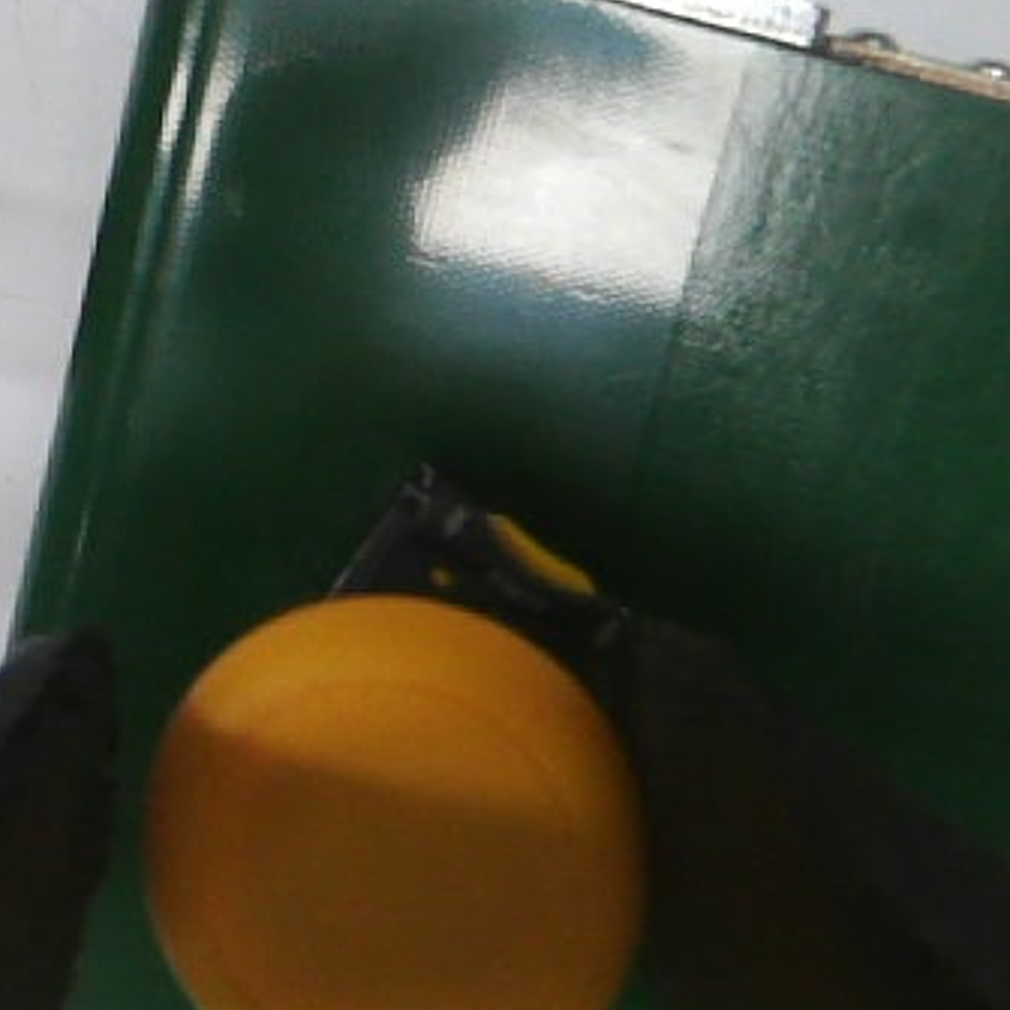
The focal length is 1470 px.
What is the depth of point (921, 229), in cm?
18.2
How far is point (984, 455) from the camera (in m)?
0.187
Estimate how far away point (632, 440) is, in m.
0.186
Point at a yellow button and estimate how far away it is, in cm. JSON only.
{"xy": [398, 825], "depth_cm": 11.5}
